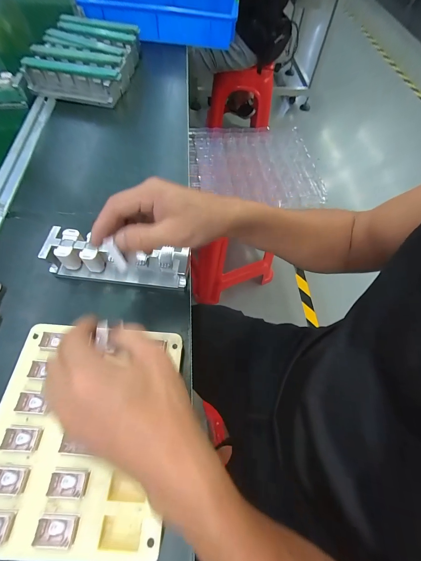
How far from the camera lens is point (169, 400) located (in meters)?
0.163

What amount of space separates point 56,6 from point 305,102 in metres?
1.742

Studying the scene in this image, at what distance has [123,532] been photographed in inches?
8.64

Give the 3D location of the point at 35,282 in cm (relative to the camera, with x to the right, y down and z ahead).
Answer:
(-24.6, 0.3, 35.0)

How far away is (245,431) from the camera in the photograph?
36.1cm

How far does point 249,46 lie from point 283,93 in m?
1.000

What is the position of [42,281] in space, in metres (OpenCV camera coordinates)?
(-0.238, 0.001, 0.351)

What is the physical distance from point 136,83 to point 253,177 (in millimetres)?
391

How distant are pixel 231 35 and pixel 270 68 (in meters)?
0.612

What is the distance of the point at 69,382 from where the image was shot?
163mm

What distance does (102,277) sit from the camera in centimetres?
35.1

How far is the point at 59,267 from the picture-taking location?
0.344 metres

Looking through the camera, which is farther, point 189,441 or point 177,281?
point 177,281

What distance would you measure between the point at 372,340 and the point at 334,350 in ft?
0.183

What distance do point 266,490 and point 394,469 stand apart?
0.593 feet

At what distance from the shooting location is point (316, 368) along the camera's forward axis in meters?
0.309

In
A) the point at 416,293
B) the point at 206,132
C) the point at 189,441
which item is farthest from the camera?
the point at 206,132

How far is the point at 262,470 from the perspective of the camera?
325mm

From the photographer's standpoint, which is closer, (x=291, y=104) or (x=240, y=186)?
(x=240, y=186)

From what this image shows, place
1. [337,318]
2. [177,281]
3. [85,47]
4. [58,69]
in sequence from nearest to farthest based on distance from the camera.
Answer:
[177,281], [58,69], [85,47], [337,318]

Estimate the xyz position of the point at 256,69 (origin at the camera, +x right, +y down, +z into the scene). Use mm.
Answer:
(232, -1073, 1261)

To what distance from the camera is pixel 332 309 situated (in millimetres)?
1125
